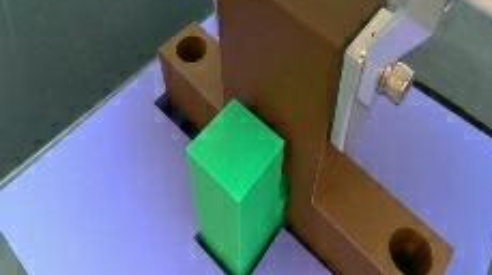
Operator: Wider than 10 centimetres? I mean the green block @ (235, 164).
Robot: no
